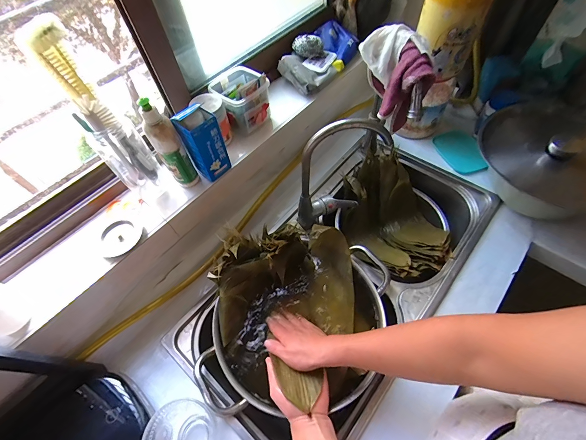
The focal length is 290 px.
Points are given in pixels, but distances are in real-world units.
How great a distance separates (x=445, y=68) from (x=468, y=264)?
44.4cm

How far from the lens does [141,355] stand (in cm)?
61.0

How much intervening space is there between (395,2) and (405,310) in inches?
30.36

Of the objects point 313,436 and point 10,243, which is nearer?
point 313,436

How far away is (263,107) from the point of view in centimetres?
62.5

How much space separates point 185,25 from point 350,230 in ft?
1.93

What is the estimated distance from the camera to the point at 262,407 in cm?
47.5

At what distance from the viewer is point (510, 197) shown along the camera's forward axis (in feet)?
2.13

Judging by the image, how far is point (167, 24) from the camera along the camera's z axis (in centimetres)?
52.5

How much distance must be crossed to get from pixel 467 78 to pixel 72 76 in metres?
0.89

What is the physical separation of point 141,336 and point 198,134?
0.44 meters

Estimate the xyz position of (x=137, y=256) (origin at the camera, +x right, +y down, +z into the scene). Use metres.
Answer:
(-0.311, 0.072, 0.586)

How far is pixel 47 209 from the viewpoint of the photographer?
21.51 inches

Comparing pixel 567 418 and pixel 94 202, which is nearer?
pixel 567 418

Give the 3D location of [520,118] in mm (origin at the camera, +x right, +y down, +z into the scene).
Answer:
(555, -249, 716)

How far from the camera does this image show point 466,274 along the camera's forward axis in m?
0.61

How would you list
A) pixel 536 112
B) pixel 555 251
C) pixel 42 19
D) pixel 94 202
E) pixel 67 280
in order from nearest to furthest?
pixel 42 19 → pixel 67 280 → pixel 94 202 → pixel 555 251 → pixel 536 112

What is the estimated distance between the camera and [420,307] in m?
0.59

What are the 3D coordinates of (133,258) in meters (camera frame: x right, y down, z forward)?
(-0.317, 0.077, 0.581)

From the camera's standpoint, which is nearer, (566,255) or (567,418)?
(567,418)

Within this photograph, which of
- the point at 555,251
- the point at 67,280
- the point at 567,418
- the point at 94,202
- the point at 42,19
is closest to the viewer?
the point at 567,418

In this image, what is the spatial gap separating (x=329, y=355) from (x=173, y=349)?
32.5 cm

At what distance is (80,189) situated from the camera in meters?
0.58
